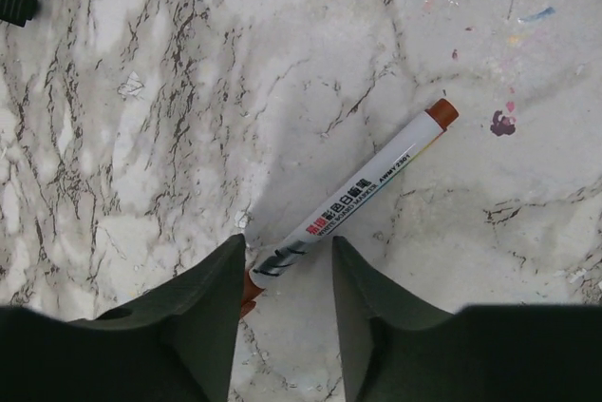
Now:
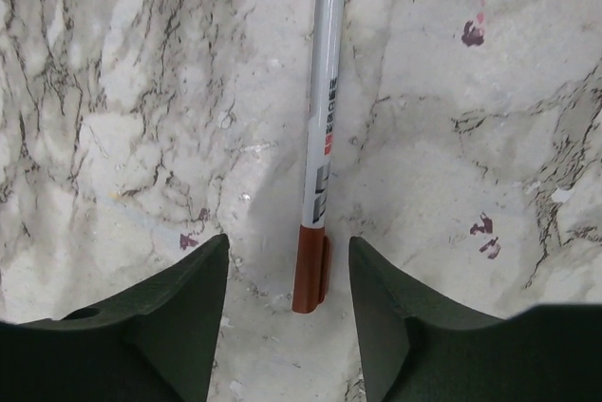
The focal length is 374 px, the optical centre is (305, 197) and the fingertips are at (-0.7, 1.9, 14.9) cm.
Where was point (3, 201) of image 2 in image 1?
[25, 301]
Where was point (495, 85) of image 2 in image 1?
[529, 173]
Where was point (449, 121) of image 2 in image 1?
[481, 212]
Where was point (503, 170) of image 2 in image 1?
[543, 259]
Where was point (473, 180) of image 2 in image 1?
[510, 270]
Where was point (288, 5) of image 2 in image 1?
[301, 103]
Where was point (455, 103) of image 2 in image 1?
[487, 193]
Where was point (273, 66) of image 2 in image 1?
[289, 164]
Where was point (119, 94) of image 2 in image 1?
[132, 197]
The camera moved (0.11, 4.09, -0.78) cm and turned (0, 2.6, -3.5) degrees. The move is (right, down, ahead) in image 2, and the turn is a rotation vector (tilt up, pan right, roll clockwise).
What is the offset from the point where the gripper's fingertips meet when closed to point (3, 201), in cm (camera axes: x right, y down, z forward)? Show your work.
In image 1: (25, 301)
Lens distortion: small
With the camera's turn undone = (25, 301) rotated by (0, -2.6, 3.5) degrees = (-9, 286)
Shift in y = 286 - 201 = 85 px
Pixels from centre = 286 - 197 = 89 px
Depth = (focal length * move down - pixels from centre * move ahead) / shift = (374 * 4.09 - 89 * (-0.78)) / 85 = (1529.66 - (-69.42)) / 85 = 1599.08 / 85 = 18.8 cm
Right of the camera ≈ -15.4 cm
Down from the camera ≈ 0.2 cm
From the fingertips = (right, down, depth) - fingertips = (-15.4, 0.2, 18.8) - (-0.7, 1.9, 14.9) = (-14.7, -1.7, 3.9) cm
Is that point where the fingertips would close? no
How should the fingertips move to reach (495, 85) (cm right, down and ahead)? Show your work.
In image 1: (529, 173)
Lens distortion: small
With the camera's turn undone = (529, 173) rotated by (0, -2.6, 3.5) degrees = (508, 186)
Shift in y = 186 - 85 = 101 px
Pixels from centre = 186 - 197 = -11 px
Depth = (focal length * move down - pixels from centre * move ahead) / shift = (374 * 4.09 - (-11) * (-0.78)) / 101 = (1529.66 - 8.58) / 101 = 1521.08 / 101 = 15.1 cm
Right of the camera = (x - centre x) * depth / focal length = (495 - 305) * 15.1 / 374 = 7.7 cm
Down from the camera = (y - centre y) * depth / focal length = (85 - 197) * 15.1 / 374 = -4.5 cm
From the fingertips = (right, down, depth) - fingertips = (7.7, -4.5, 15.1) - (-0.7, 1.9, 14.9) = (8.4, -6.4, 0.2) cm
Is that point where the fingertips would close? no
